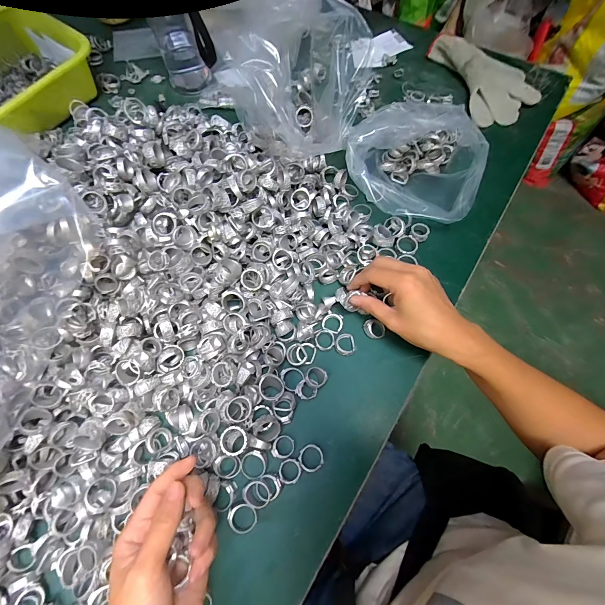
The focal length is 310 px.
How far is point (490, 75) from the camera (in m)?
0.485
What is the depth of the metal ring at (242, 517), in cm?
29.2
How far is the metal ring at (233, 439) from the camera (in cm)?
30.2
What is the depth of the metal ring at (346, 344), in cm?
35.2
